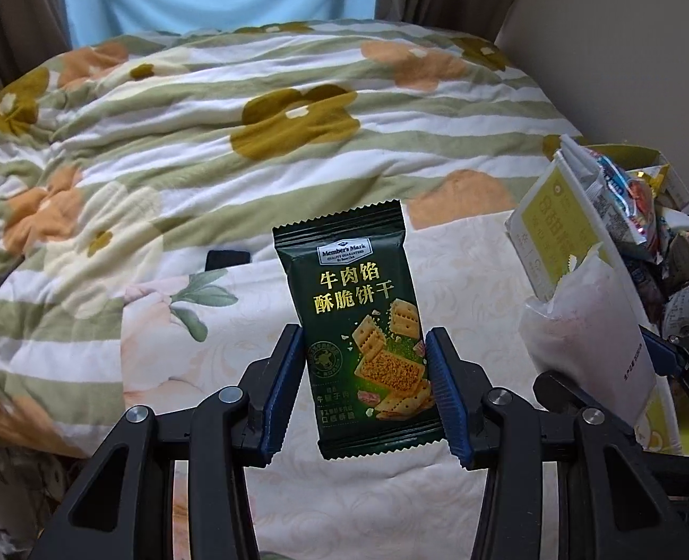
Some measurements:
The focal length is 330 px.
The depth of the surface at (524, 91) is 79.9 cm.
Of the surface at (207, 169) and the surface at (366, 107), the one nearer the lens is the surface at (207, 169).
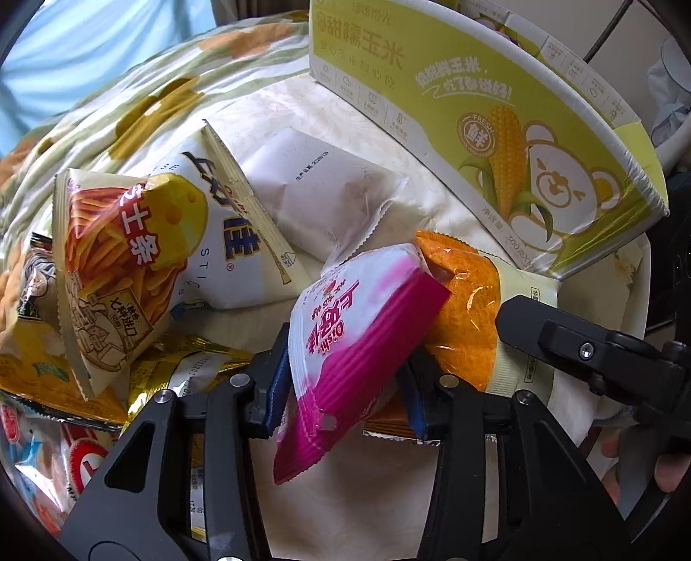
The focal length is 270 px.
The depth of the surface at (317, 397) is 6.8 cm.
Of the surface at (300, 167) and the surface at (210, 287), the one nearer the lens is the surface at (210, 287).
